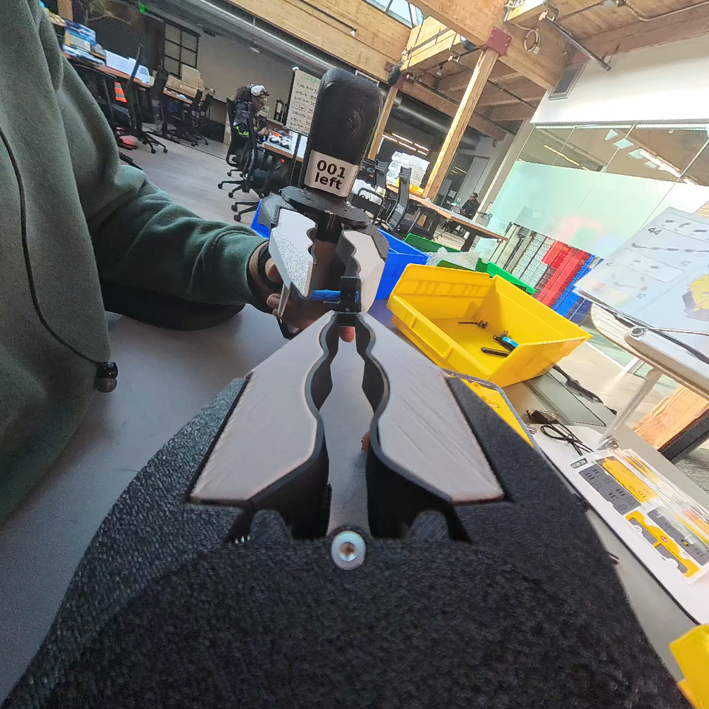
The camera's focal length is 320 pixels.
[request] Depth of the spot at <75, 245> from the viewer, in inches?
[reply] about 8.5in
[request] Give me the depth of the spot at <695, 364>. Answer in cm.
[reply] about 29.1cm
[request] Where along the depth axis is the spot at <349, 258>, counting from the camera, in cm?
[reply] about 19.7cm
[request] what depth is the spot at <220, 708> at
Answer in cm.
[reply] about 3.8cm
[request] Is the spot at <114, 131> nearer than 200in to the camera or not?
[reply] yes
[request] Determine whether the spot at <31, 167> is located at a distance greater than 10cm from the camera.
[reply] yes
